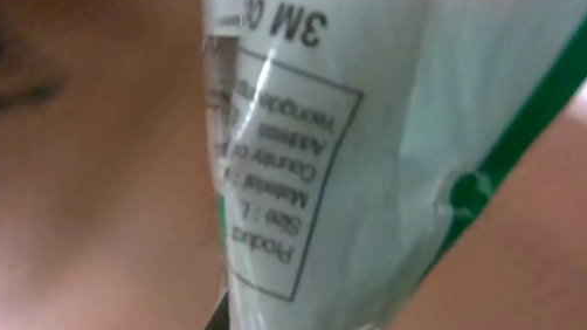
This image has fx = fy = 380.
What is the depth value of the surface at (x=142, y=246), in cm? 38.5 centimetres.
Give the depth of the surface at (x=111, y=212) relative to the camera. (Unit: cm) 40.0 centimetres.
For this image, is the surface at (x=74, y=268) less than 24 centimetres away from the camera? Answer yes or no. No.
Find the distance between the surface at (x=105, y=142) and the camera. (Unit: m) 0.431 metres.
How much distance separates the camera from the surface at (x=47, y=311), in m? 0.365 metres.
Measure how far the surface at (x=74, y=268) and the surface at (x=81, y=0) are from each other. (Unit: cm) 37.5 centimetres.
